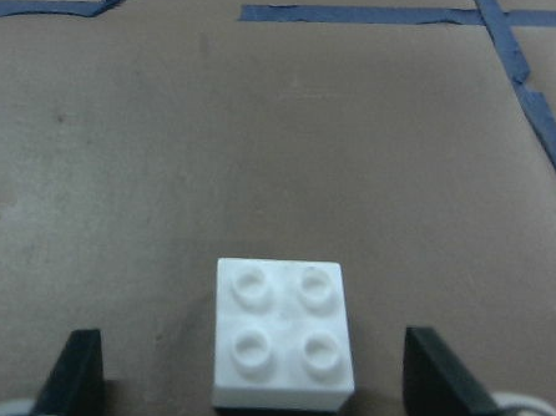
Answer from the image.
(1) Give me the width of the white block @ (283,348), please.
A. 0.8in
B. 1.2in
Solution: B
